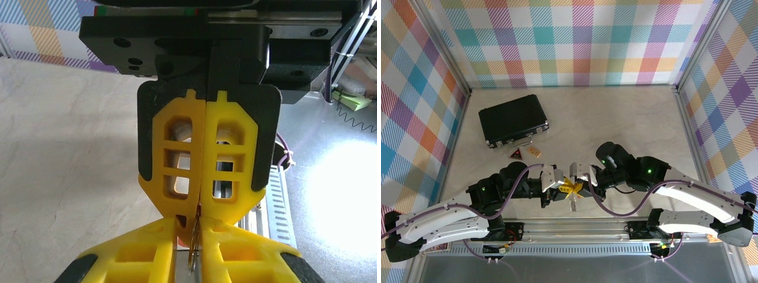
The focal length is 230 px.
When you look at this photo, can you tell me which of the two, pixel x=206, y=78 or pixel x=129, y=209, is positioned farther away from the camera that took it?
pixel x=129, y=209
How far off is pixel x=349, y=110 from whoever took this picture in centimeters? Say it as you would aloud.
sixty-one centimetres
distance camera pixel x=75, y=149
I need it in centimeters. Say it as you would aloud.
forty-six centimetres
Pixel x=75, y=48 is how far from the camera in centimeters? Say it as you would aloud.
seventy-four centimetres
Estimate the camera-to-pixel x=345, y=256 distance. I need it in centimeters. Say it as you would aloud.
thirty-five centimetres
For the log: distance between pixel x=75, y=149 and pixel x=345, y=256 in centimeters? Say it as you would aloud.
fifty centimetres
